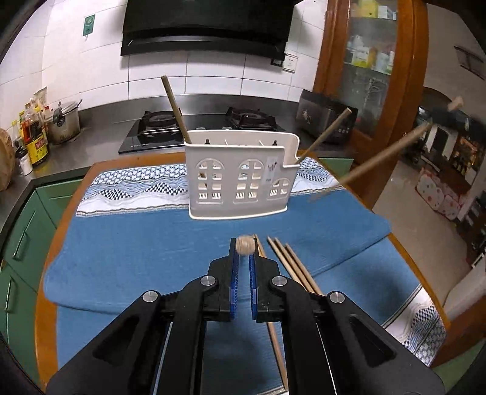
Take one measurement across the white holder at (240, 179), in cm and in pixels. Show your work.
Real size ≈ 15.8 cm
Opposite edges: (241, 129), (241, 218)
Size in the image = 218 - 129 = 89 px
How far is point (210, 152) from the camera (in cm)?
24.9
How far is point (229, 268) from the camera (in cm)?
9.0
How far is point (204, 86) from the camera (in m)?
0.904
